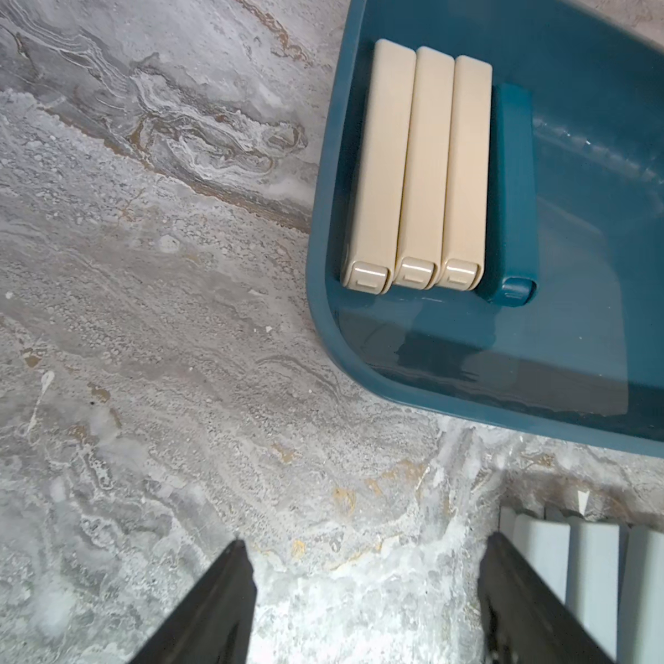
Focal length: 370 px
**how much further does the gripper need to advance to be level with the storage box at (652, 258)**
around 23.1 centimeters

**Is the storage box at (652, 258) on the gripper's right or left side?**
right

